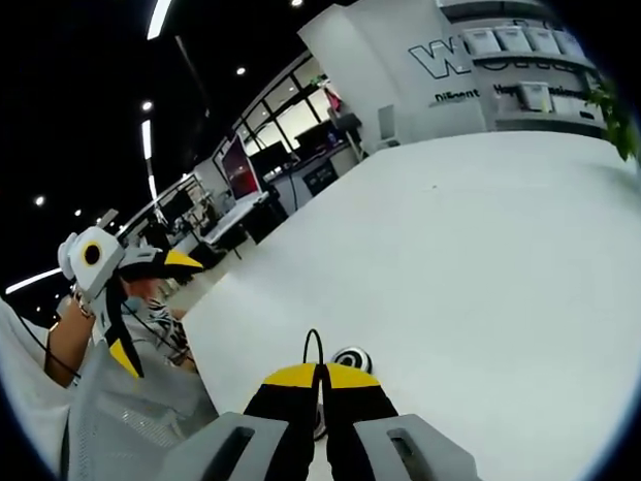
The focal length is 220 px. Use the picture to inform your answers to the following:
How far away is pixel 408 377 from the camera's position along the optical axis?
15.9 centimetres

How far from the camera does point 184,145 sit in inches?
139.99

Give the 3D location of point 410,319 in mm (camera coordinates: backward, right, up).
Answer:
(-214, 99, -85)

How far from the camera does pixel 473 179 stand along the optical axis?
1.300 ft

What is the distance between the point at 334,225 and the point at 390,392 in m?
0.403

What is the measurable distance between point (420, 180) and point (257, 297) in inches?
19.10

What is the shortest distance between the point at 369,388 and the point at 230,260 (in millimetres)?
3498

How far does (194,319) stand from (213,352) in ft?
0.638

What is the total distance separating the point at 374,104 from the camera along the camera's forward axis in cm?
193.4

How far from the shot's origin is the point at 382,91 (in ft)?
5.914

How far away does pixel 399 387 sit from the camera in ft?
0.507

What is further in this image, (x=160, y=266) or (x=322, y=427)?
(x=160, y=266)

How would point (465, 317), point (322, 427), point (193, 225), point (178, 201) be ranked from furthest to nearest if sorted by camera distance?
point (193, 225) → point (178, 201) → point (465, 317) → point (322, 427)

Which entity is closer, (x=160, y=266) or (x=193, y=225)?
(x=160, y=266)

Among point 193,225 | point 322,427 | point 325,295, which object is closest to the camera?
point 322,427

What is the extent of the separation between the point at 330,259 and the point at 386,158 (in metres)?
0.688

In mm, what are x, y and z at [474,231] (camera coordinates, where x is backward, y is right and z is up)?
(-270, 231, 17)

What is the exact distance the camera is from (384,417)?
0.052 meters

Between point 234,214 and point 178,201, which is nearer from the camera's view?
point 234,214

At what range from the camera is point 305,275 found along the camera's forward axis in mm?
395

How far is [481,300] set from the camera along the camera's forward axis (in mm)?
181

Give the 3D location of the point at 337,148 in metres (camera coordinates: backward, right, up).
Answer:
(-2.296, 0.183, 1.041)

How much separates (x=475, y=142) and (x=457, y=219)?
0.556 m
